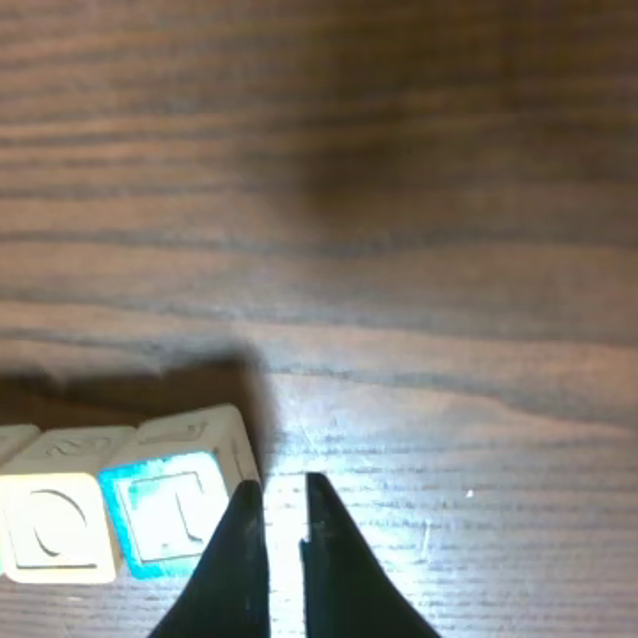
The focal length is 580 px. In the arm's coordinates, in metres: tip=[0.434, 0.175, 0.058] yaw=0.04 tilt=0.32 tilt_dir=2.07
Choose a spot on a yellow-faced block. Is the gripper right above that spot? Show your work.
Yellow-faced block: pixel (57, 546)
Where the gripper would land: (303, 411)
Gap right in the image: about -0.057 m
Gap up in the image: about -0.029 m
Image right, in the arm's axes = (cos(yaw), sin(yaw)) = (cos(0.04), sin(0.04)) = (0.999, 0.040)
Image up, in the arm's axes = (-sin(yaw), cos(yaw)) = (-0.040, 0.999)
Move = gap right * image right + gap up * image up = -0.057 * (0.999, 0.040) + (-0.029) * (-0.040, 0.999) = (-0.056, -0.031) m
Target = tip + move = (0.434, 0.175) + (-0.056, -0.031) = (0.378, 0.144) m
Length of the move = sqrt((-0.056)^2 + (-0.031)^2) = 0.064 m
Lined up (within 0.02 m)? 0.064 >= 0.02, so no
